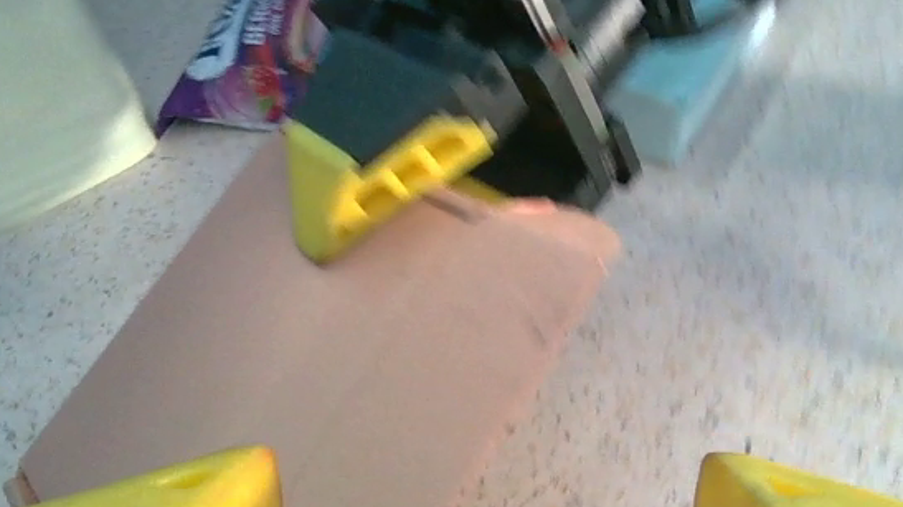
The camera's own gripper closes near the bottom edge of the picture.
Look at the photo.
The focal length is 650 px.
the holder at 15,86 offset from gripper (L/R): 23.1 cm left
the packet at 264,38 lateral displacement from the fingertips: 13.2 cm left
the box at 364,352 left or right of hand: Left
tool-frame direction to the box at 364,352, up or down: Down
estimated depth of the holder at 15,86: 31.0 cm
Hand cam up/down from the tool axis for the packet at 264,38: Up
